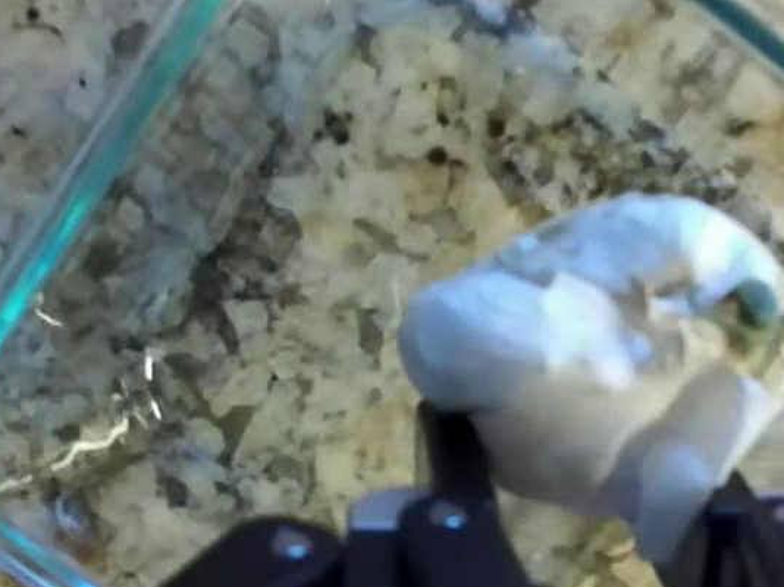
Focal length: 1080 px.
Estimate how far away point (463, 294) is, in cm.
15.8
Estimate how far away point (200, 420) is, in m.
0.262
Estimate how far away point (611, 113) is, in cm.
24.1
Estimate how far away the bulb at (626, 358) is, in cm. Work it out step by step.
Actual size ≈ 4.7 cm
Edge pixels: (489, 257), (749, 449)
Apparent size = √((749 - 489)² + (449 - 257)²) = 323 px
Depth = focal length × actual size / apparent size = 1080 × 4.7 / 323 = 15.7 cm
